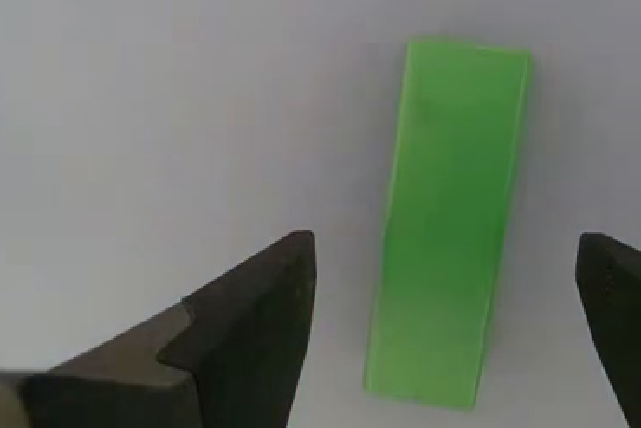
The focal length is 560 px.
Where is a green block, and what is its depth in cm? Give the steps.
Pixel: (465, 85)
Endpoints: (418, 401), (471, 46)
Apparent size = √((471 − 418)² + (401 − 46)²) = 359 px
Physical size ≈ 7.5 cm
Depth = focal length × physical size ÷ apparent size = 560 × 7.5 ÷ 359 = 11.7 cm
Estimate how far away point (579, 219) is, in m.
0.124
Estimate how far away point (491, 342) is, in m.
0.129
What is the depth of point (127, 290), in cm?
13.4
